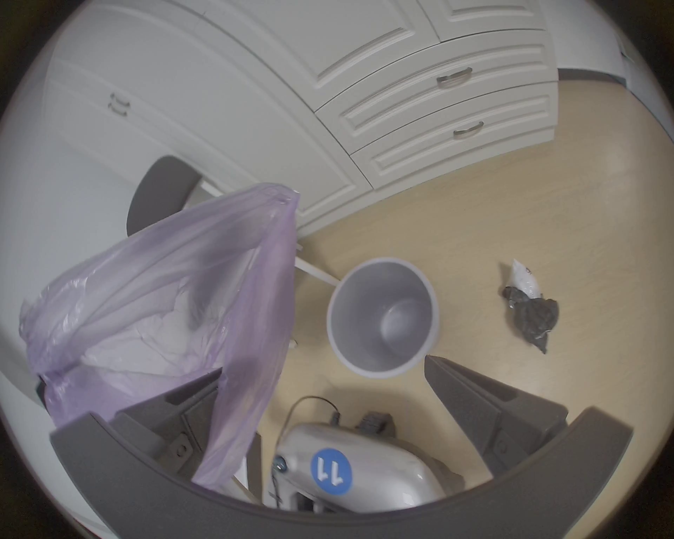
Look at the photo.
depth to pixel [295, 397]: 648 mm.
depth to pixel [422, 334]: 457 mm.
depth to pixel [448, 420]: 335 mm.
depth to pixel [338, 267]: 766 mm.
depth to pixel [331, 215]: 853 mm.
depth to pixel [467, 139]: 442 mm.
